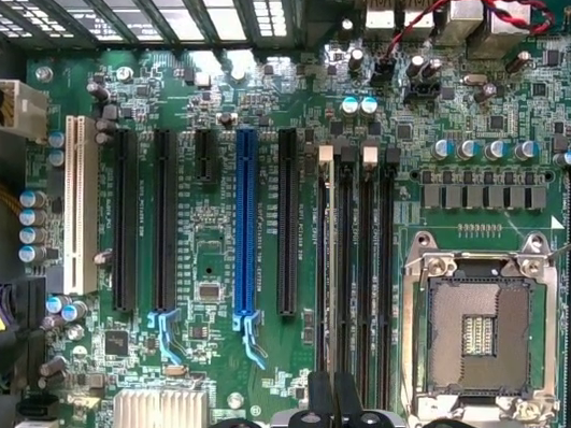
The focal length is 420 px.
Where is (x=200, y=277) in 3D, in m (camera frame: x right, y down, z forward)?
(-0.043, 0.033, 0.215)

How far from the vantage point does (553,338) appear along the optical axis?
20.3 centimetres

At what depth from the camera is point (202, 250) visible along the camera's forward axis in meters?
0.21

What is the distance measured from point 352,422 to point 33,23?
8.30 inches

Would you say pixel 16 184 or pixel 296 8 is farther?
pixel 16 184

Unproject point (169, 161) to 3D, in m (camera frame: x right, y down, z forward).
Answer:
(-0.058, -0.026, 0.213)

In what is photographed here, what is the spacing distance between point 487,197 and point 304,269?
0.10 metres

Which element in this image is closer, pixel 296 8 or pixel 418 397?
pixel 296 8

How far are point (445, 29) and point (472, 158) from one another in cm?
6.2

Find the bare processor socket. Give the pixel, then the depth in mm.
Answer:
[483,329], 205 mm

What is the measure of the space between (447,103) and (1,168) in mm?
224

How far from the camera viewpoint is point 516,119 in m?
0.21

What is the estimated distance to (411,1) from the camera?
0.643 ft

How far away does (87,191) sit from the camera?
20.8 cm

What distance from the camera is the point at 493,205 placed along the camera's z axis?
0.20 metres

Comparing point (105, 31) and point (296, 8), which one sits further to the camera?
point (105, 31)

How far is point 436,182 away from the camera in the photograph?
0.686ft

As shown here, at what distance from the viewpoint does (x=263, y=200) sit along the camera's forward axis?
0.702ft

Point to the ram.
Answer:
(330,265)
